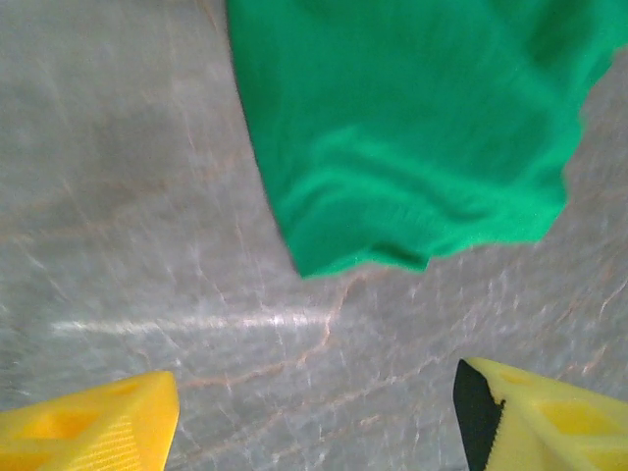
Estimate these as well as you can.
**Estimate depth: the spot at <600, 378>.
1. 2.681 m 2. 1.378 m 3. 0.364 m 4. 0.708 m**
3.

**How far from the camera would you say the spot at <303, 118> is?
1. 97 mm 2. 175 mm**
2.

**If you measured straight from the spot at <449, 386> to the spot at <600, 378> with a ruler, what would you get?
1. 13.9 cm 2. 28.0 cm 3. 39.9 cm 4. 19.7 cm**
4.

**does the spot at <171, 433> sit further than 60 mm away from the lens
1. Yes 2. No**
1.

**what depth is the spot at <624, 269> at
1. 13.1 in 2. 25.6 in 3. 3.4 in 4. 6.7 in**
1.

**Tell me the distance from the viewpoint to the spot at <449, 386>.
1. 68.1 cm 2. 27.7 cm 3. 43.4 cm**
2.

